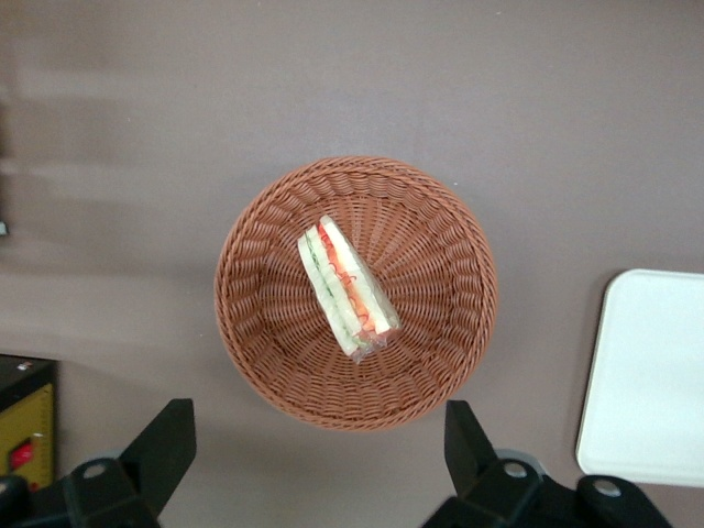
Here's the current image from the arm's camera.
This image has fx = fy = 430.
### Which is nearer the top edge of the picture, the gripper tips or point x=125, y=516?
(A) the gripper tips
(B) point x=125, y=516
A

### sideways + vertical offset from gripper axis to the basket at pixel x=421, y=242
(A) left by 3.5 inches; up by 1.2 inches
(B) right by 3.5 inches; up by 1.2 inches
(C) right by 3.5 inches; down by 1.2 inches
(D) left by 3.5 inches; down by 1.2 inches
B

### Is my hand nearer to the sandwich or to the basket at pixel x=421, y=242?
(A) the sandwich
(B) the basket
A

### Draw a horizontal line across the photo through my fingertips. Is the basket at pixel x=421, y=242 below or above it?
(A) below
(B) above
B

